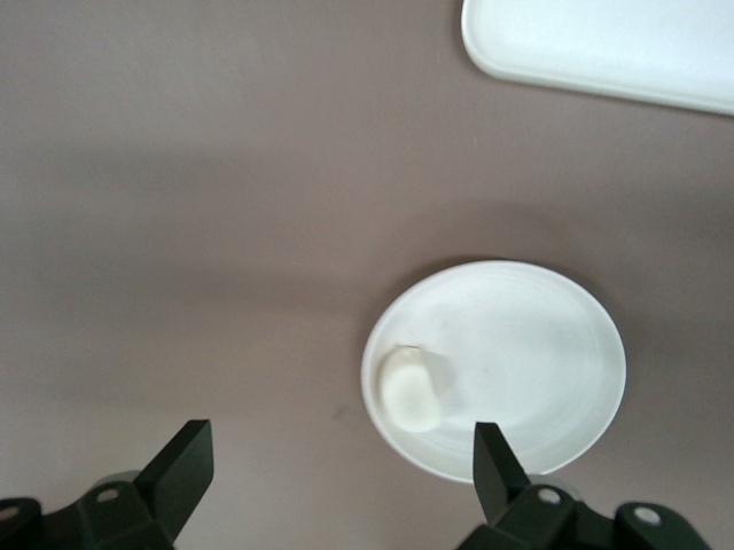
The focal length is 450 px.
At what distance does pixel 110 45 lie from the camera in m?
0.311

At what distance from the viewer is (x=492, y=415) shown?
37.8 cm

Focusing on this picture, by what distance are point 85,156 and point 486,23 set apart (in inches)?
12.08

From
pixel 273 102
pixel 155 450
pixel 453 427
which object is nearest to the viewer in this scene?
pixel 273 102

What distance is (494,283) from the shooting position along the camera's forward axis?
1.103 ft

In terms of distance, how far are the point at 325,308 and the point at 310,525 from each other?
24.1 centimetres

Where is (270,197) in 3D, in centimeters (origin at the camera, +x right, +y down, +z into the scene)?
(-7.6, -6.2, 33.6)

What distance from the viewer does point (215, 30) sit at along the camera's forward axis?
11.82 inches

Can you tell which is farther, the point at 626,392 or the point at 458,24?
the point at 626,392

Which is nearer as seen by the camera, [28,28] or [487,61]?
[487,61]

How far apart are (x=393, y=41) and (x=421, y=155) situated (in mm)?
75

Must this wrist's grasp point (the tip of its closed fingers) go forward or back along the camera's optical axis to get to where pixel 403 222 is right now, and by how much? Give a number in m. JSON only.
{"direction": "forward", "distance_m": 0.167}

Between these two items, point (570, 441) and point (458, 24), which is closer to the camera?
point (458, 24)

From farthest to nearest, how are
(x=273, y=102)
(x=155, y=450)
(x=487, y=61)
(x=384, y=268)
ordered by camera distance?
(x=155, y=450), (x=384, y=268), (x=273, y=102), (x=487, y=61)

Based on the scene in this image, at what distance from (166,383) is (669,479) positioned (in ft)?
1.488

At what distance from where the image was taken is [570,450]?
364mm

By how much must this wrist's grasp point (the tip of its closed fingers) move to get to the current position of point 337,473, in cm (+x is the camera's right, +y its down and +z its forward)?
(-2.1, 12.2, 25.6)

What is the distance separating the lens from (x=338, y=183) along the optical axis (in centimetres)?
32.7

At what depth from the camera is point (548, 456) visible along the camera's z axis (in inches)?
14.69

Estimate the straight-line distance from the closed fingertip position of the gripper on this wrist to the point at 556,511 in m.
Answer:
0.084

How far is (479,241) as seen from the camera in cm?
33.0

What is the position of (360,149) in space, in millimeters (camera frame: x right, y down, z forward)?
(-7, -93, 317)

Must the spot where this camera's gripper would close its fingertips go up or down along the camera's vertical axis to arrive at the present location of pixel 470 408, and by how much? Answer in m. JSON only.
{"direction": "down", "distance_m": 0.047}

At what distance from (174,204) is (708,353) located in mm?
430

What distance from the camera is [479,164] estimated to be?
312mm

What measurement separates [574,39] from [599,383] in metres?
0.249

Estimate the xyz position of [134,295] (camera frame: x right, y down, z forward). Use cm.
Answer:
(-20.1, 1.3, 37.7)
